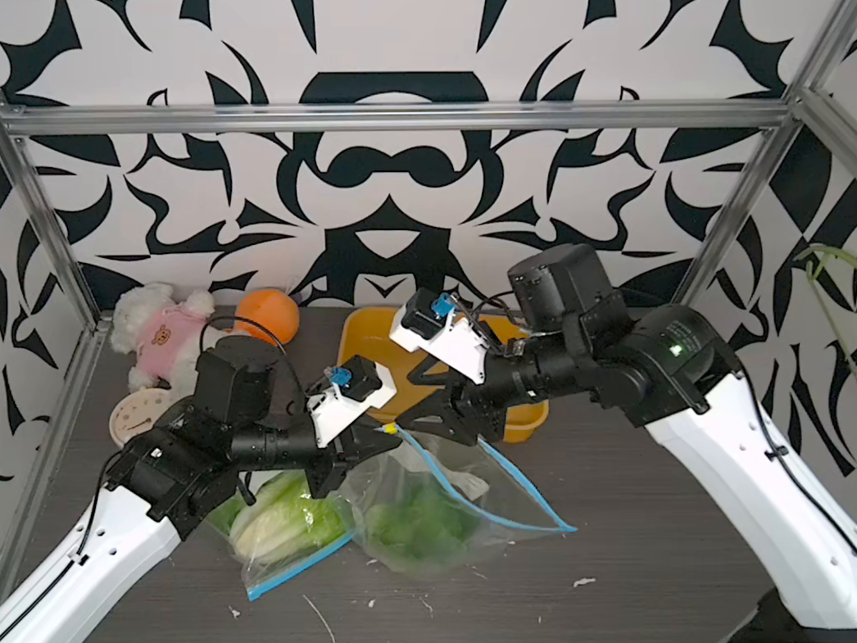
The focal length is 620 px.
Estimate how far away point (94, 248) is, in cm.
114.4
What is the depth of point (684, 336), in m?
0.44
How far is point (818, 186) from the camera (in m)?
0.89
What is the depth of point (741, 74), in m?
0.93
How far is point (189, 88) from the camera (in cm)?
93.0
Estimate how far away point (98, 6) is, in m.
0.84
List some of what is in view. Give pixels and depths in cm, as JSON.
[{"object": "white plush toy pink shirt", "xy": [151, 323], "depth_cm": 108.8}]
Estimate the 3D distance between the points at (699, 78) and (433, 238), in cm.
47.7
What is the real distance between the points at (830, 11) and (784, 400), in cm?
55.5
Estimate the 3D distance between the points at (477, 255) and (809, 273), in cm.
51.7
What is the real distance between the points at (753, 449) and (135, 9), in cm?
89.5
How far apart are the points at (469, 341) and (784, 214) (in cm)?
77.6
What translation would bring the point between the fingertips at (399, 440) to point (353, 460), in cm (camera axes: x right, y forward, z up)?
-4.8, -8.1, -1.1
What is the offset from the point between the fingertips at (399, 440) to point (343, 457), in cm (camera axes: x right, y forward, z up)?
-5.7, -8.5, -0.7
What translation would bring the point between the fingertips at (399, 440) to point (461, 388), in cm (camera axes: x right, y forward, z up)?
4.8, -10.5, 5.7
